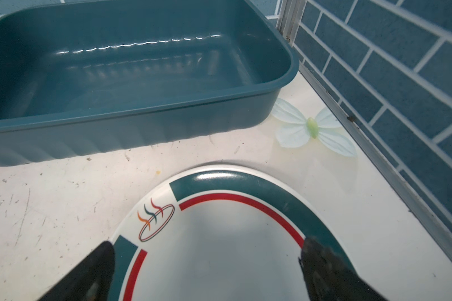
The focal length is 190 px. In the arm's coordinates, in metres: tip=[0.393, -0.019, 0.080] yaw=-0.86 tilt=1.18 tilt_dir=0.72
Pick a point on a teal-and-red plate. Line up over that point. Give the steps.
Teal-and-red plate: pixel (222, 241)
Spot straight below the gripper: (204, 273)
Gap right in the picture ~ 0.015 m
Gap up in the picture ~ 0.021 m
Picture right, in the arm's axes = (cos(yaw), sin(yaw)) = (cos(-0.86), sin(-0.86)) = (0.652, -0.758)
Picture up, in the arm's axes = (-sin(yaw), cos(yaw)) = (0.758, 0.652)
Move = gap right * picture right + gap up * picture up = 0.015 * (0.652, -0.758) + 0.021 * (0.758, 0.652) = (0.026, 0.002) m
Goal = tip + move = (0.393, -0.019) + (0.026, 0.002) = (0.419, -0.017) m
Length of the move = sqrt(0.026**2 + 0.002**2) = 0.026 m
Lined up before the move (within 0.02 m)? 0.026 >= 0.02, so no
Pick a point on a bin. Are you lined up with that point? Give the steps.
Bin: pixel (134, 111)
Spot straight below the gripper: (204, 273)
Gap right in the picture ~ -0.055 m
Gap up in the picture ~ 0.095 m
Picture right, in the arm's axes = (cos(yaw), sin(yaw)) = (cos(-0.86), sin(-0.86)) = (0.652, -0.758)
Picture up, in the arm's axes = (-sin(yaw), cos(yaw)) = (0.758, 0.652)
Move = gap right * picture right + gap up * picture up = -0.055 * (0.652, -0.758) + 0.095 * (0.758, 0.652) = (0.036, 0.104) m
Goal = tip + move = (0.393, -0.019) + (0.036, 0.104) = (0.429, 0.085) m
Length of the move = sqrt(0.036**2 + 0.104**2) = 0.110 m
Lined up (within 0.02 m)? 0.110 >= 0.02, so no
